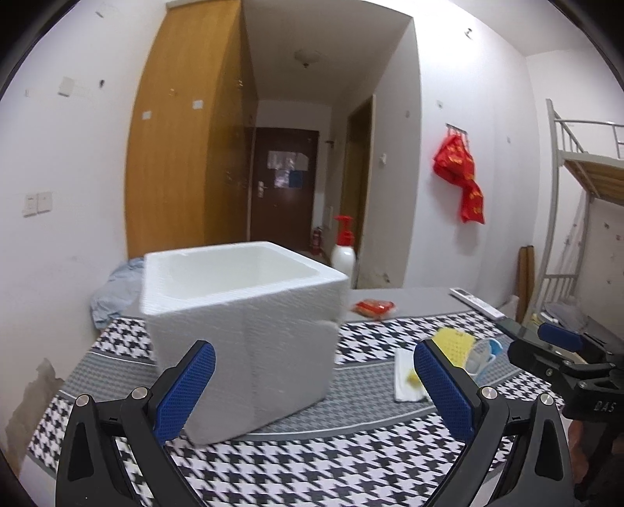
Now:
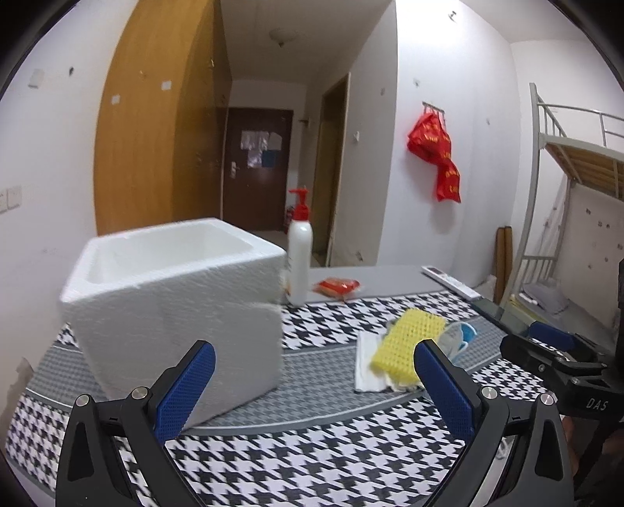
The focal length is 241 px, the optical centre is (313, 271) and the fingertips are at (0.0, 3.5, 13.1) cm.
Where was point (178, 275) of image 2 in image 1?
[262, 295]
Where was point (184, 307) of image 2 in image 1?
[263, 323]
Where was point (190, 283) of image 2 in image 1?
[271, 302]
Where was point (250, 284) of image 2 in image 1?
[319, 304]
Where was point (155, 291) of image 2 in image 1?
[241, 308]
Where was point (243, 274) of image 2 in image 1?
[314, 296]
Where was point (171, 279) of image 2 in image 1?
[256, 298]
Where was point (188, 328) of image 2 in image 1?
[264, 341]
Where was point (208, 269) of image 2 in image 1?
[288, 290]
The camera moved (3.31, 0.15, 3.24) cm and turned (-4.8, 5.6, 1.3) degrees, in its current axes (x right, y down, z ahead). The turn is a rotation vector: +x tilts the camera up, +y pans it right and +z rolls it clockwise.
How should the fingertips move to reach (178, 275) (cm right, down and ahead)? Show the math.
Same point in image 1: (262, 295)
Lens distortion: too large to triangulate
Depth by eye ≈ 13.7 cm
Right of the camera ≈ -8.7 cm
Down from the camera ≈ 0.2 cm
From the fingertips = (right, down, depth) - fingertips = (-8.7, 0.2, 13.7) - (0.0, 3.5, 13.1) = (-8.7, -3.3, 0.6) cm
Between the fingers? no
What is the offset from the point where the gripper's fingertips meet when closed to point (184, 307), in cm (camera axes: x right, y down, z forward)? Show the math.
Same point in image 1: (263, 323)
Lens distortion: too large to triangulate
Depth by eye ≈ 14.5 cm
Right of the camera ≈ -8.7 cm
Down from the camera ≈ 2.4 cm
From the fingertips = (right, down, depth) - fingertips = (-8.7, 2.4, 14.5) - (0.0, 3.5, 13.1) = (-8.7, -1.1, 1.4) cm
Between the fingers? no
